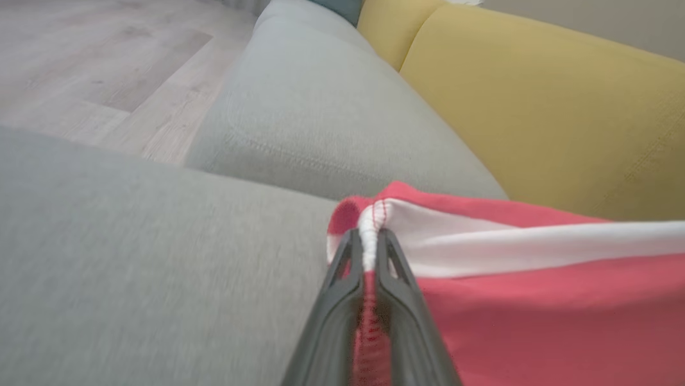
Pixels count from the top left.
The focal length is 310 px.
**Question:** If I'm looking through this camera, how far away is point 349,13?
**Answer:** Approximately 91.2 inches.

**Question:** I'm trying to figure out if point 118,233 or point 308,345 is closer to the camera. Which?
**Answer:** The closer one is point 308,345.

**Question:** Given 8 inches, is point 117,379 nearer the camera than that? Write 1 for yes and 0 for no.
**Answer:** 1

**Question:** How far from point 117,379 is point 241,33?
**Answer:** Somewhere around 103.0 inches.

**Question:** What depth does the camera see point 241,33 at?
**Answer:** It's about 92.4 inches away.

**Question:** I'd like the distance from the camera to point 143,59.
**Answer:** I'd say 52.0 inches.

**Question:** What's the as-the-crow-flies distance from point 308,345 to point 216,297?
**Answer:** They're about 4.5 inches apart.

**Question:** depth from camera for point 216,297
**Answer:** About 6.3 inches.

